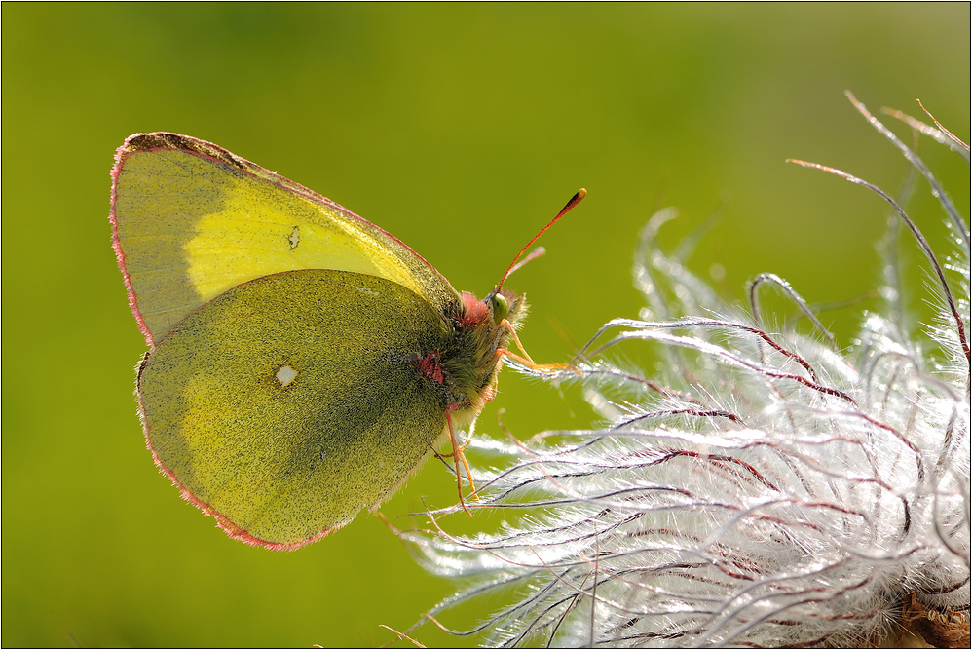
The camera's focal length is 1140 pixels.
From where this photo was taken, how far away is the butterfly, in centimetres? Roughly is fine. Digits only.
8
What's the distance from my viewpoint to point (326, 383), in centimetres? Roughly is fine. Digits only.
8
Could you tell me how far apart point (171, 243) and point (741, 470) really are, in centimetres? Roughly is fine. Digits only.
4
